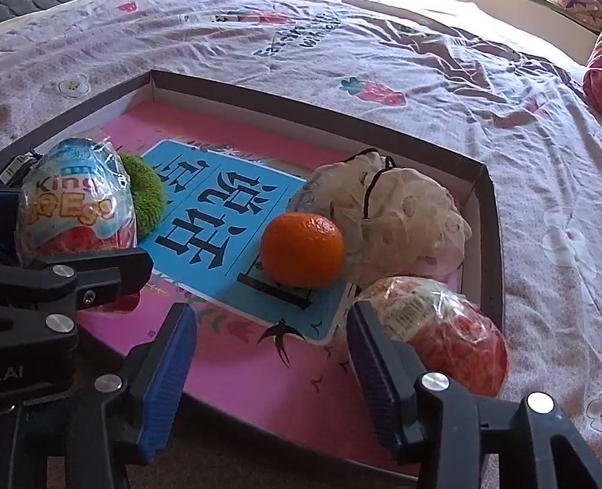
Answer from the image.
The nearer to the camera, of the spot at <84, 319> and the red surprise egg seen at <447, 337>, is the red surprise egg seen at <447, 337>.
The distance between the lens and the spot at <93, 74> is 30.6 cm.
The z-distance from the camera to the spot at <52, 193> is 11.3 cm.
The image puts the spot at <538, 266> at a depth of 22.5 cm.
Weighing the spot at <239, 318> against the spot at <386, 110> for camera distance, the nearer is the spot at <239, 318>.
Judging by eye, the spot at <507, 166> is 31.8 cm from the camera.
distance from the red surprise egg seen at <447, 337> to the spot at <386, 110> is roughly 29.1 cm
